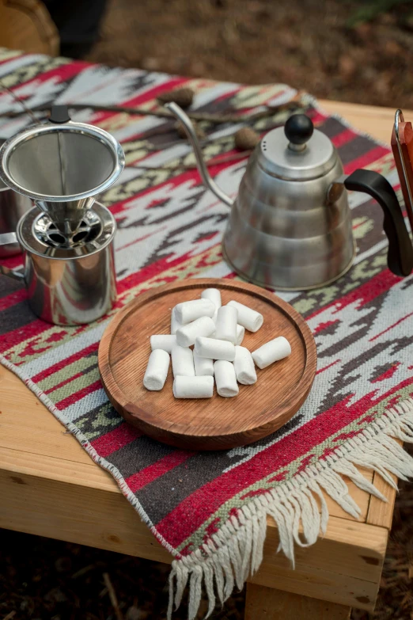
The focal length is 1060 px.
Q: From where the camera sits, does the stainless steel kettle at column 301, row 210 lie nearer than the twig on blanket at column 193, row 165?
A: Yes.
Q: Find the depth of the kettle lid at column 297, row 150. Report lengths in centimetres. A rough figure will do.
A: Approx. 113 centimetres.
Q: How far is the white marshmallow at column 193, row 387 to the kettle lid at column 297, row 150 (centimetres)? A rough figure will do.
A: Approx. 29 centimetres.
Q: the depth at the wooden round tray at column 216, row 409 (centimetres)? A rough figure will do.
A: Approx. 102 centimetres.
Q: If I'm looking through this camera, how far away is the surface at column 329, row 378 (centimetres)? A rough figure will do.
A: Approx. 111 centimetres.
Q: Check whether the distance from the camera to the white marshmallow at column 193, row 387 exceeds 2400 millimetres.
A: No.
